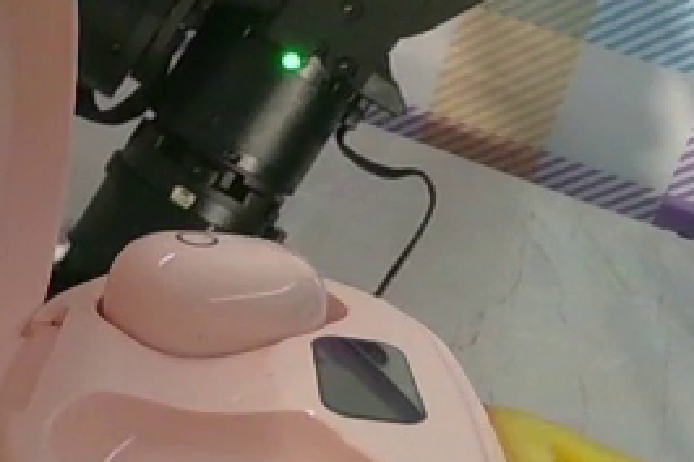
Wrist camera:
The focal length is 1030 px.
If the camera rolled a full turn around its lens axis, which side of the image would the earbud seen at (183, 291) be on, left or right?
left
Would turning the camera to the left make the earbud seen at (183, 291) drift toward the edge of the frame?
no
